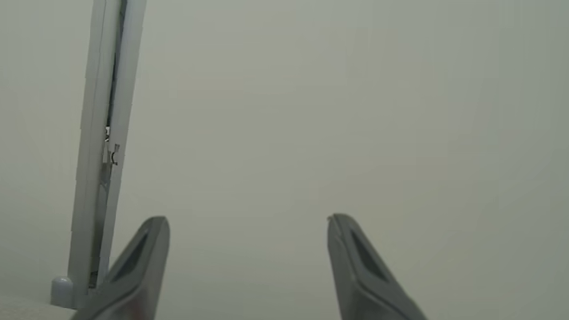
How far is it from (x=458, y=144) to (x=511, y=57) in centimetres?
14.2

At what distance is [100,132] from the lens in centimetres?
62.9

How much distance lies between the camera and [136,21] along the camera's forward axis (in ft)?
1.984

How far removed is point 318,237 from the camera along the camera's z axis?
67.1 centimetres

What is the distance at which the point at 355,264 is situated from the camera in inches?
3.44

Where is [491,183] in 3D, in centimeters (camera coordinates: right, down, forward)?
(32.5, 3.8, 65.6)

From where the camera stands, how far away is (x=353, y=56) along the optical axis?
622 millimetres

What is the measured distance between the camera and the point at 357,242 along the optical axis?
9.6 cm

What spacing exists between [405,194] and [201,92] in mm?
366

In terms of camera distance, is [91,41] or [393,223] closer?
[91,41]

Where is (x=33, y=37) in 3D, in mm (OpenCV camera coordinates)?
(-390, -191, 589)

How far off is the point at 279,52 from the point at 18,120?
0.437m

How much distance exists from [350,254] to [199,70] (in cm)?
57.4

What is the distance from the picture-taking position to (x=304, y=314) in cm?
69.5

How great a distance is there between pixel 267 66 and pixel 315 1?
115 millimetres

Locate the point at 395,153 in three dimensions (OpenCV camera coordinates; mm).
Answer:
(173, -9, 647)

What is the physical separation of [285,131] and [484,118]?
0.997 feet

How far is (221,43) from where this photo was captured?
61.5cm

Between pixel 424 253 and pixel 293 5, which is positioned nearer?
pixel 293 5

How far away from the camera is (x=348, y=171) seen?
0.651 m

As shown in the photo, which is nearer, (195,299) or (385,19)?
(385,19)
